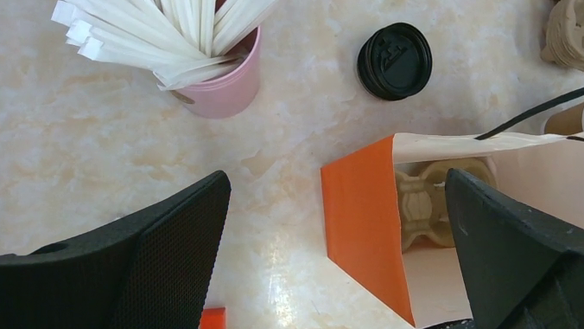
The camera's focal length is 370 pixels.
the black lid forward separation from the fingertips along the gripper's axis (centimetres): 30
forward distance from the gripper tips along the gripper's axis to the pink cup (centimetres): 18
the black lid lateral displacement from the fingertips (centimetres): right: 8
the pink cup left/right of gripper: left
